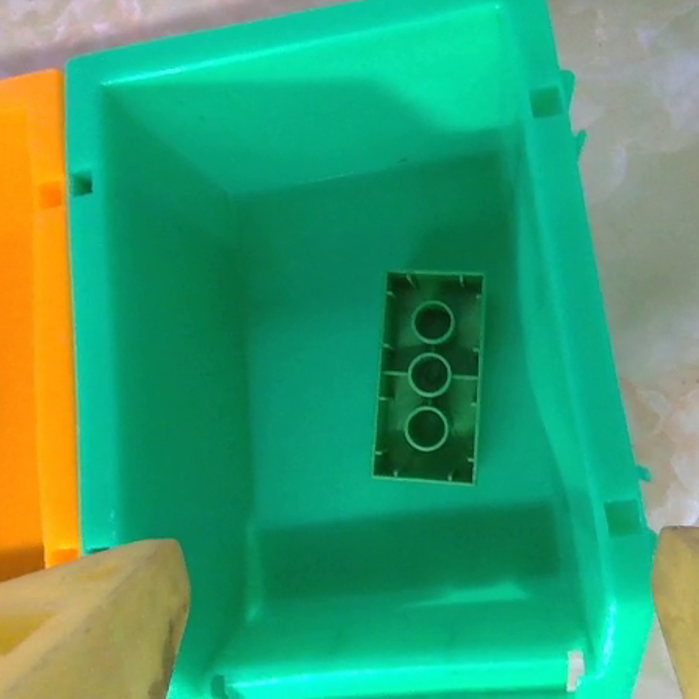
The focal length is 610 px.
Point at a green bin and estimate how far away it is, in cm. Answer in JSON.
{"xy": [169, 355], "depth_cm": 16.9}
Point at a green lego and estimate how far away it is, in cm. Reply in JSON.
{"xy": [427, 376], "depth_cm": 18.7}
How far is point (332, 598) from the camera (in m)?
0.200
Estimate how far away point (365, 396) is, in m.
0.208
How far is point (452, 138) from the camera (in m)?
0.197
